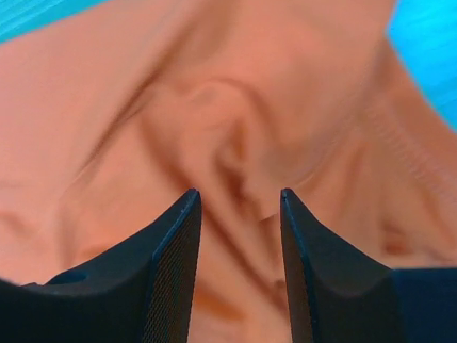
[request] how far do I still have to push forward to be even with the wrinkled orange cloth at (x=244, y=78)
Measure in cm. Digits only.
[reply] 7.2
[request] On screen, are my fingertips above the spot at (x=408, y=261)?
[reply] yes
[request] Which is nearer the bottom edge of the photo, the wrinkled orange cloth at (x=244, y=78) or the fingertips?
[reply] the fingertips
